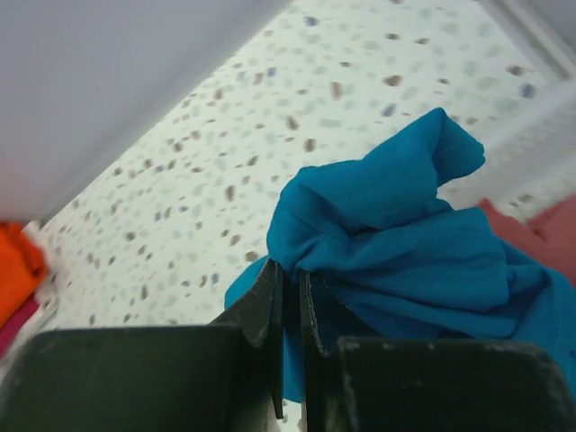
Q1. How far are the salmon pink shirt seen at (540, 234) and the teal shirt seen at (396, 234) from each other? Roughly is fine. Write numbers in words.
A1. Two hundred seventy-two millimetres.

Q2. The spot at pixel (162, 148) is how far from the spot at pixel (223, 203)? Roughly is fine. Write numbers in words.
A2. One hundred sixty-nine millimetres.

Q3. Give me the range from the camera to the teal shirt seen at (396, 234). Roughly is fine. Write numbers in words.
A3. One hundred thirty-eight millimetres.

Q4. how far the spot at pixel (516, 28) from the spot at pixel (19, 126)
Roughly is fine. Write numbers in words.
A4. Seven hundred one millimetres.

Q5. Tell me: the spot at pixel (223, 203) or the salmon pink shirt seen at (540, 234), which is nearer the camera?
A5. The salmon pink shirt seen at (540, 234).

